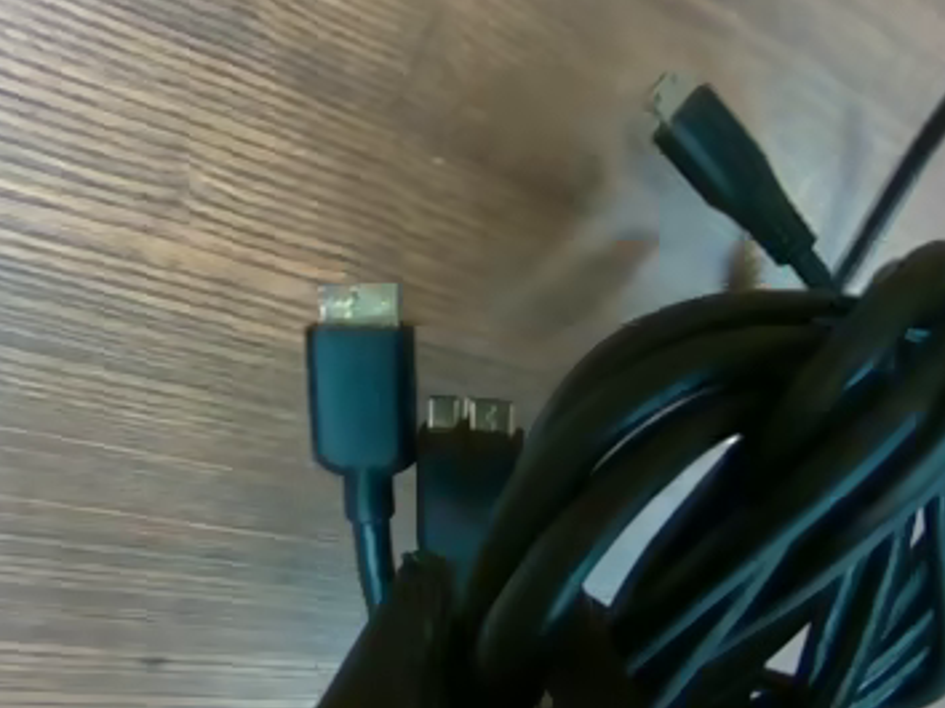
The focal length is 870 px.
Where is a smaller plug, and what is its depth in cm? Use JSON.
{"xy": [719, 150], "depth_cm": 17.1}
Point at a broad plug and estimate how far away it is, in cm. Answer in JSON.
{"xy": [356, 372], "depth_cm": 13.6}
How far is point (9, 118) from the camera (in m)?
0.155
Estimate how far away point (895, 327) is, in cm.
9.3
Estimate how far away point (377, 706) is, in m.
0.062
